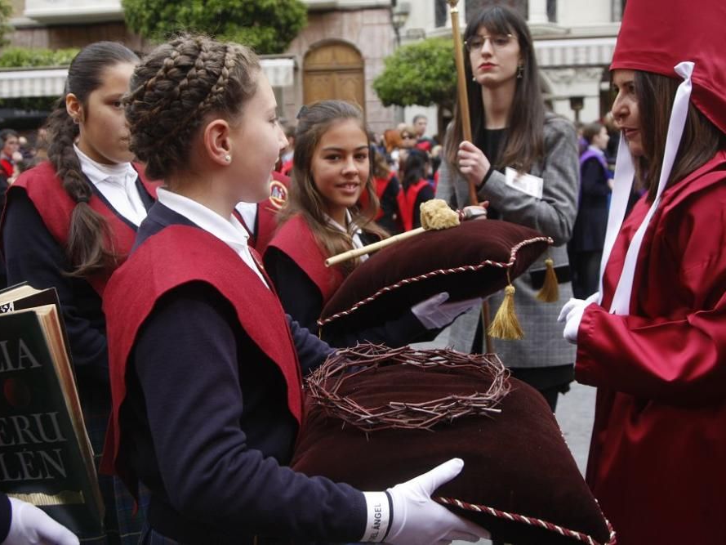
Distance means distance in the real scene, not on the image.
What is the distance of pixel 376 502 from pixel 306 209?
151 cm

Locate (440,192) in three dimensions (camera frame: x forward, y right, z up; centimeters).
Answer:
(318, 29, 30)

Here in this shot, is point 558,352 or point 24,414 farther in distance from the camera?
point 558,352

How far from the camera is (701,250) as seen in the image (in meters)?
1.78

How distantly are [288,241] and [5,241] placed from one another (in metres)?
0.78

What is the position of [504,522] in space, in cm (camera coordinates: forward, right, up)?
(134, 22, -39)

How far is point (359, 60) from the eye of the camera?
23.5m

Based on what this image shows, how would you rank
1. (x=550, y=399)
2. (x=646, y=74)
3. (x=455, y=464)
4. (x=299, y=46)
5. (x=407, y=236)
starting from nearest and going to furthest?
1. (x=455, y=464)
2. (x=646, y=74)
3. (x=407, y=236)
4. (x=550, y=399)
5. (x=299, y=46)

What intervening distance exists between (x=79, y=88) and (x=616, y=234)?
1516 millimetres

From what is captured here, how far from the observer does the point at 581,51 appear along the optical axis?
1351 centimetres

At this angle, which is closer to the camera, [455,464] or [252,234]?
[455,464]

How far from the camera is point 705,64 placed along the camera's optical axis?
1.94 metres

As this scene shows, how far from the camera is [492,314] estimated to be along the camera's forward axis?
113 inches

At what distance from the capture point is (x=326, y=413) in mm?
1489

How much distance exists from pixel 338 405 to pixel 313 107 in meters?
1.68

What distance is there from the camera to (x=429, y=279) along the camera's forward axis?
7.20 feet

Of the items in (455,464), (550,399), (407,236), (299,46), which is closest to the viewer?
(455,464)

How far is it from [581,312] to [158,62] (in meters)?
1.09

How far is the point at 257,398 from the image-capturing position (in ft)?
4.85

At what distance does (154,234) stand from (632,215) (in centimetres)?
128

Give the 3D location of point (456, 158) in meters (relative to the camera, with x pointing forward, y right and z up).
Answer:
(3.05, 0.33, 0.41)

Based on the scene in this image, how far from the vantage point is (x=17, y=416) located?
150 cm

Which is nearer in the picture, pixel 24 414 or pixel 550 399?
pixel 24 414
